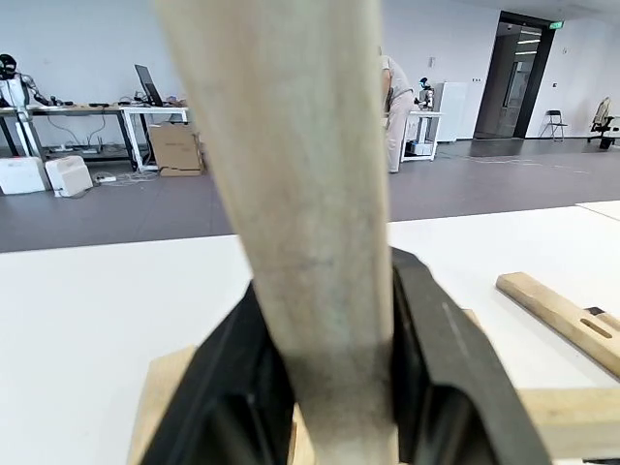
- Tell me whether the spot at pixel [371, 386] is closer to the camera than the spot at pixel [272, 72]. Yes or no?
- No
- does the spot at pixel [384, 407] sit further than 1 inch away from the lens
Yes or no?
- Yes
- Quick one: depth of the spot at pixel [334, 395] (inches)?
- 2.5 inches
- Say how far the spot at pixel [290, 238] is from the spot at pixel [352, 326]. [inches]
- 0.8 inches
- From this vantage point, how far off is the spot at pixel [352, 326] (inches)?
- 2.2 inches
- The spot at pixel [301, 242] — depth (inches)?
- 2.1 inches
- How far is the spot at pixel [384, 407] to the spot at pixel [334, 395] (inches)?
- 0.5 inches
- What distance separates the spot at pixel [290, 238] from the camera (inches)?
- 2.1 inches
